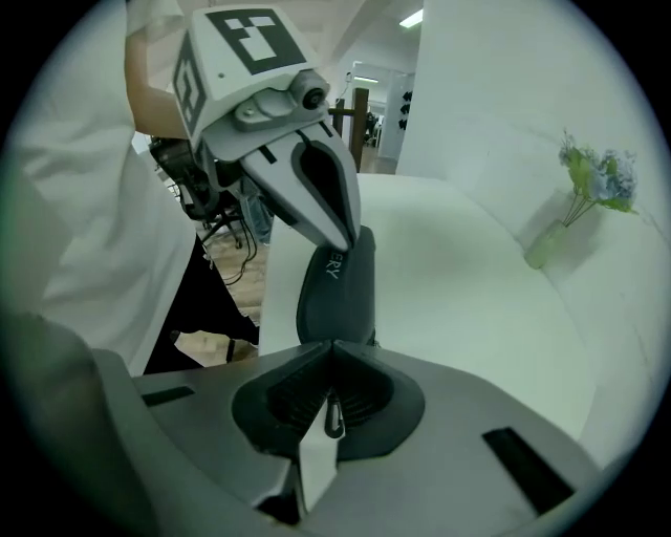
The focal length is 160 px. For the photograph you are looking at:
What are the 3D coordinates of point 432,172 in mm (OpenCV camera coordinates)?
(430, -407, 581)

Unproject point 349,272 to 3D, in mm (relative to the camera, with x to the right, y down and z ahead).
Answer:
(12, 7, 139)

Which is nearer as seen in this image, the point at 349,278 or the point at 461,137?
the point at 349,278

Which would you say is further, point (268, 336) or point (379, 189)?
point (379, 189)

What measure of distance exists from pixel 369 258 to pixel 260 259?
1200mm

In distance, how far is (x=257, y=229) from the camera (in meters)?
1.12

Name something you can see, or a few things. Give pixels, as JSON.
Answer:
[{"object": "marker cube", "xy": [237, 46]}, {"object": "glasses case", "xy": [338, 290]}]

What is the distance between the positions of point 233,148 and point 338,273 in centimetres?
11.7

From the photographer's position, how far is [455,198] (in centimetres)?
41.1

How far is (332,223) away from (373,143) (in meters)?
5.36

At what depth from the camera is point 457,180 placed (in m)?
0.46

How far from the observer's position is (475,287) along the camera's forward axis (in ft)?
0.66

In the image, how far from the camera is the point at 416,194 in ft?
1.32

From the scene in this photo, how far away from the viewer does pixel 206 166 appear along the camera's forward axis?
0.256ft

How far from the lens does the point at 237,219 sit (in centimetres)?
130.8

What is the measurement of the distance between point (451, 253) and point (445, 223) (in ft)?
0.33

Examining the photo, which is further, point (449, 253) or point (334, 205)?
point (449, 253)

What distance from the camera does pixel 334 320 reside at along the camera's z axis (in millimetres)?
128
